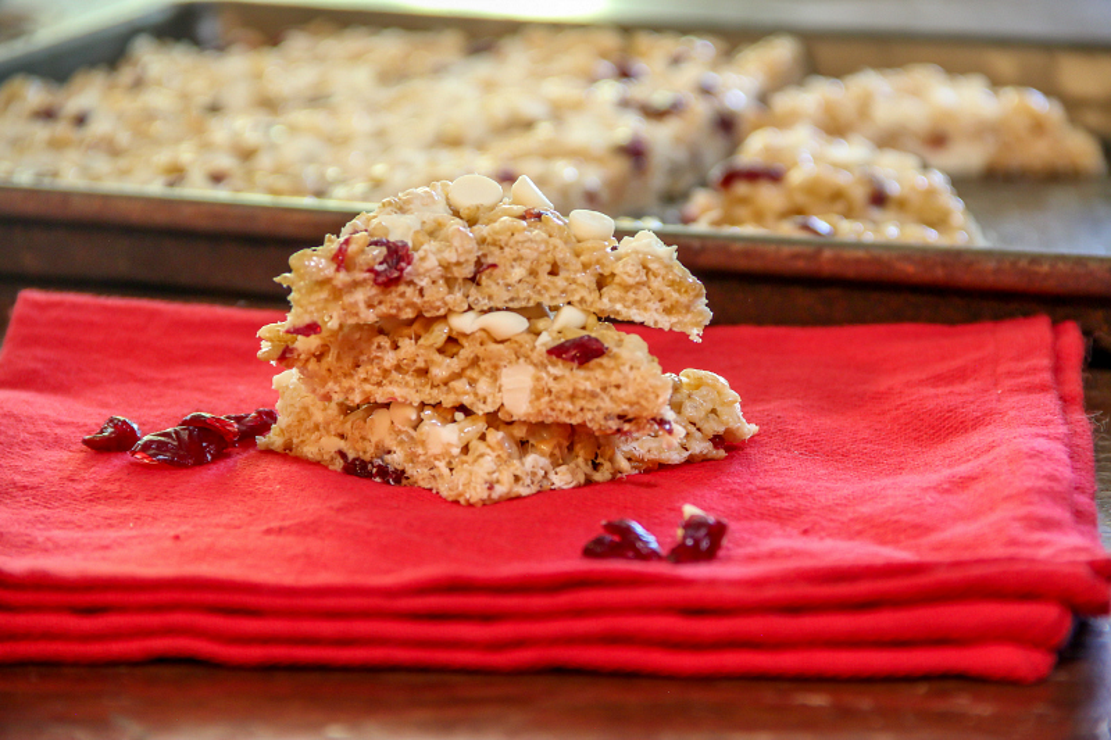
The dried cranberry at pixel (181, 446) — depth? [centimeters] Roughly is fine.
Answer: 28 centimeters
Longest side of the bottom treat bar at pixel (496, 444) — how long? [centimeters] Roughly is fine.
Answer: 7 centimeters
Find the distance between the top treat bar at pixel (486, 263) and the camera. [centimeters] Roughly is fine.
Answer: 27 centimeters
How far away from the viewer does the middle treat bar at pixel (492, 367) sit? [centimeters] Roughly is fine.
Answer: 27 centimeters
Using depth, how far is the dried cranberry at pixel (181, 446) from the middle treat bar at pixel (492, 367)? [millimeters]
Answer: 50 millimeters
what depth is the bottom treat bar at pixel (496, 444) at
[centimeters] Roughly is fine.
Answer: 27 centimeters
